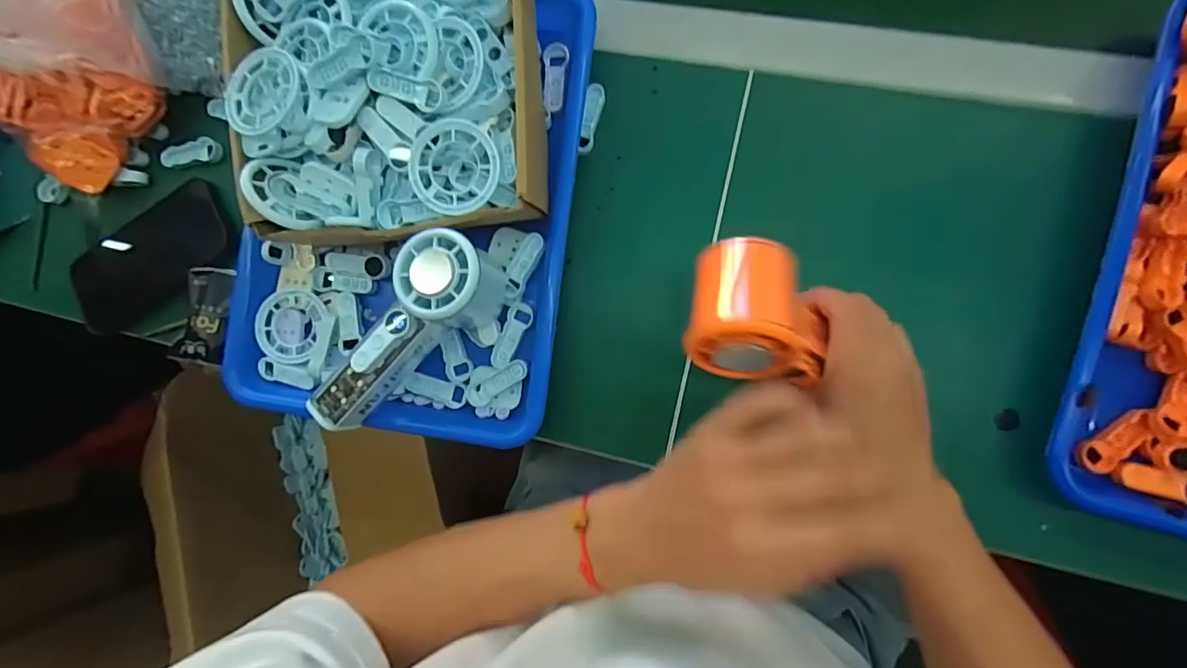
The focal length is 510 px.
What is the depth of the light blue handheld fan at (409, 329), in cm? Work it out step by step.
Opposite edges: (456, 230), (334, 430)
True size ≈ 16.1 cm
Size in pixels = √((456 - 334)² + (430 - 230)²) = 234 px
Distance = focal length · true size / size in pixels = 510 · 16.1 / 234 = 35.1 cm
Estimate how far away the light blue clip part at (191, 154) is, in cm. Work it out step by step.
Opposite edges: (159, 156), (223, 148)
True size ≈ 5.3 cm
Size in pixels = √((223 - 159)² + (156 - 148)²) = 64 px
Distance = focal length · true size / size in pixels = 510 · 5.3 / 64 = 42.2 cm
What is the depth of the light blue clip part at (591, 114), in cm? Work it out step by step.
Opposite edges: (597, 83), (586, 155)
True size ≈ 5.4 cm
Size in pixels = √((597 - 586)² + (155 - 83)²) = 73 px
Distance = focal length · true size / size in pixels = 510 · 5.4 / 73 = 37.7 cm
